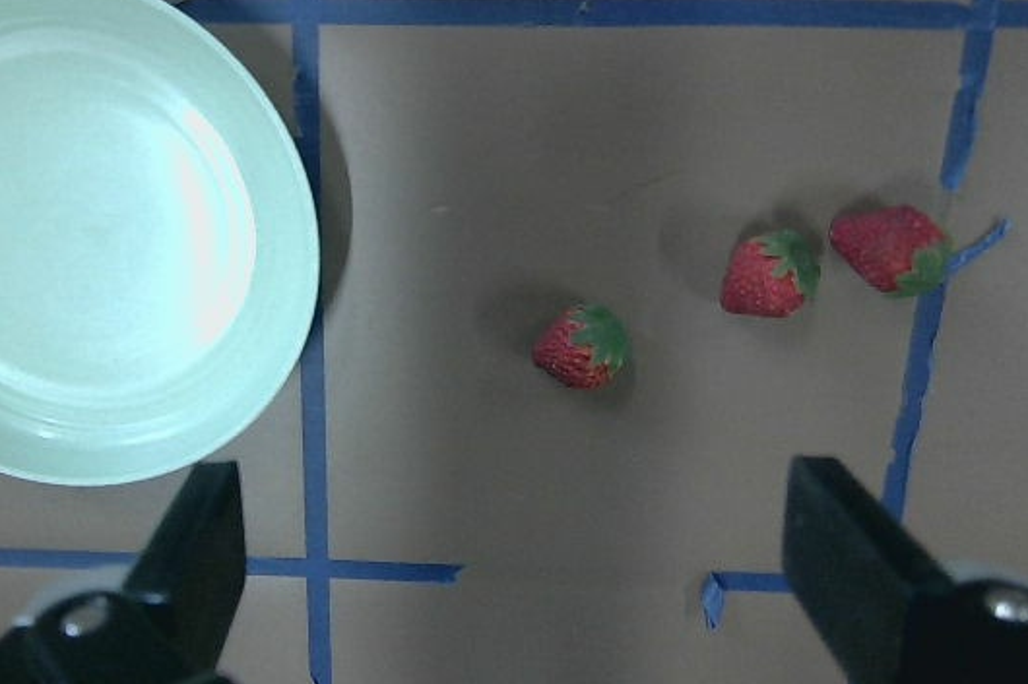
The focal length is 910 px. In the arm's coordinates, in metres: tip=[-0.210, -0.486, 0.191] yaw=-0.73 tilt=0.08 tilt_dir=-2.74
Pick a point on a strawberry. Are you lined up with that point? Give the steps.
Strawberry: pixel (582, 347)
Going straight down, the gripper lands at: (504, 225)
Error right in the picture ≈ 0.028 m
Error up in the picture ≈ -0.040 m
Picture right, in the arm's axes = (cos(yaw), sin(yaw)) = (cos(-0.73), sin(-0.73)) = (0.745, -0.667)
Picture up, in the arm's axes = (-sin(yaw), cos(yaw)) = (0.667, 0.745)
Move = error right × picture right + error up × picture up = 0.028 × (0.745, -0.667) + (-0.040) × (0.667, 0.745) = (-0.006, -0.048) m
New position = tip + move = (-0.210, -0.486) + (-0.006, -0.048) = (-0.216, -0.534) m
Distance to move = √((-0.006)² + (-0.048)²) = 0.048 m
Lined up (within 0.02 m)? 0.048 ≥ 0.02, so no
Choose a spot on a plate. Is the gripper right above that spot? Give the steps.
Plate: pixel (66, 231)
Going straight down, the gripper lands at: (504, 225)
Error right in the picture ≈ -0.168 m
Error up in the picture ≈ 0.000 m
Picture right, in the arm's axes = (cos(yaw), sin(yaw)) = (cos(-0.73), sin(-0.73)) = (0.745, -0.667)
Picture up, in the arm's axes = (-sin(yaw), cos(yaw)) = (0.667, 0.745)
Move = error right × picture right + error up × picture up = -0.168 × (0.745, -0.667) + 0.000 × (0.667, 0.745) = (-0.125, 0.112) m
New position = tip + move = (-0.210, -0.486) + (-0.125, 0.112) = (-0.335, -0.374) m
Distance to move = √((-0.125)² + 0.112²) = 0.168 m
Lined up (within 0.02 m)? 0.168 ≥ 0.02, so no
